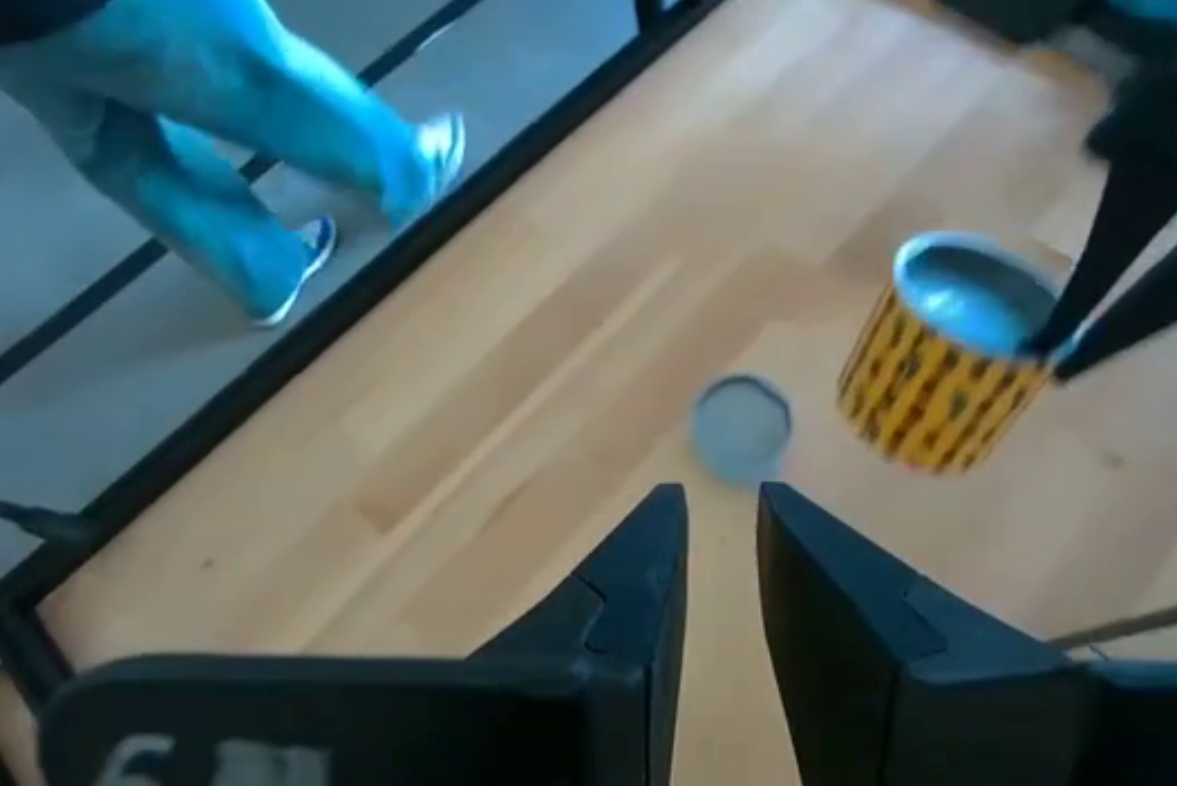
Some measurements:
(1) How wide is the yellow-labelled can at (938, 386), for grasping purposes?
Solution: 5.8 centimetres
